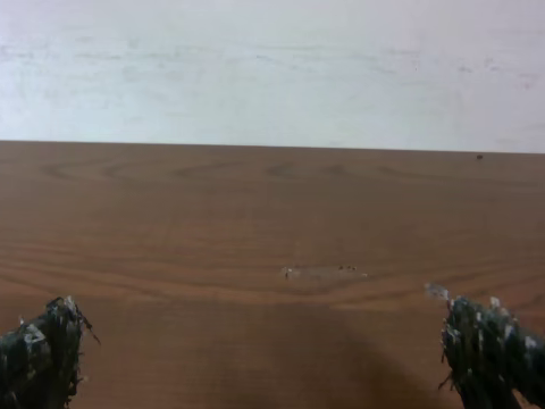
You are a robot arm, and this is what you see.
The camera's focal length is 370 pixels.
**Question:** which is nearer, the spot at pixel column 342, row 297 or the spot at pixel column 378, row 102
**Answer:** spot at pixel column 342, row 297

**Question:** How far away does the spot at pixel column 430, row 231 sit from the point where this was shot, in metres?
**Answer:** 0.421

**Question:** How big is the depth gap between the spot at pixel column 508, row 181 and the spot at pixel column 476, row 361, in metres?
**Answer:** 0.441

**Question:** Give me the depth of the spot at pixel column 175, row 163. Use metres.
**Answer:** 0.549

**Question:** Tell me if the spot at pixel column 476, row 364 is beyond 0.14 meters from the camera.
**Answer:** no

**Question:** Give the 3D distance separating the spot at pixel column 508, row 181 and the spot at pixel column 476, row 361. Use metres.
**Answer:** 0.527

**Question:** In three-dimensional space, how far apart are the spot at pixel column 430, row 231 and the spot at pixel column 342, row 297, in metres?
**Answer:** 0.154

